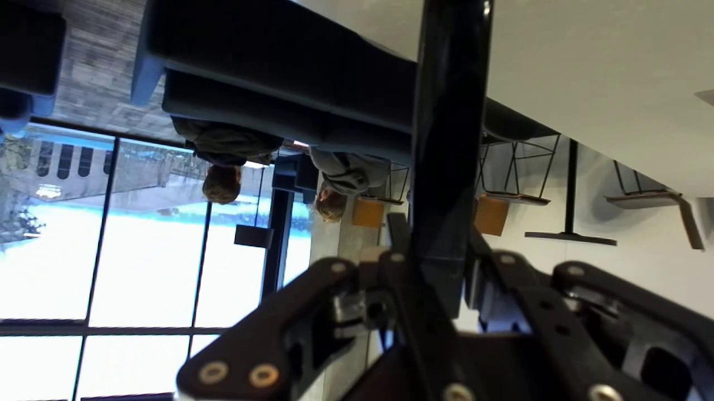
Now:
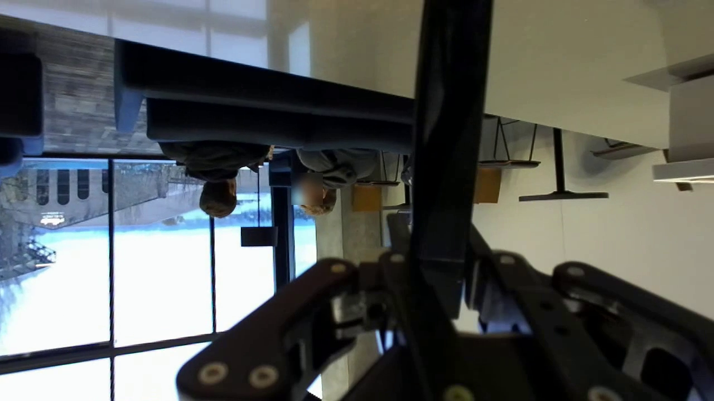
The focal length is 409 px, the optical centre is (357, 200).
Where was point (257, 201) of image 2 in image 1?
[256, 204]
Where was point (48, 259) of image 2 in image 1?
[37, 231]
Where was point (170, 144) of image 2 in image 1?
[183, 120]
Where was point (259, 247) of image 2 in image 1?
[252, 247]
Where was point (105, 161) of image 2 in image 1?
[111, 139]
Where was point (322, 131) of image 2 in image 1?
[339, 132]
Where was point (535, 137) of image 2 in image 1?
[547, 176]
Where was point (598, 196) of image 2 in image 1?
[605, 243]
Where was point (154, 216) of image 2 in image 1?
[151, 204]
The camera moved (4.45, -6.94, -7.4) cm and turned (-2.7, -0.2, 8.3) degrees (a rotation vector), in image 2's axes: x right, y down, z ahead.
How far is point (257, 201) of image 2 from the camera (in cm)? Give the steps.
In image 1: (256, 204)
Lens distortion: small
Without the rotation = (256, 204) rotated by (2.7, 0.2, -8.3) degrees = (258, 199)
Shift in y = 199 − 201 = -2 px, too small to triangulate
Estimated depth ≈ 655.6 cm
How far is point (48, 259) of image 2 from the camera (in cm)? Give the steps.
In image 1: (37, 231)
Lens distortion: small
Without the rotation = (37, 231) rotated by (2.7, 0.2, -8.3) degrees = (47, 257)
Shift in y = 257 − 259 = -2 px, too small to triangulate
Estimated depth ≈ 534.9 cm
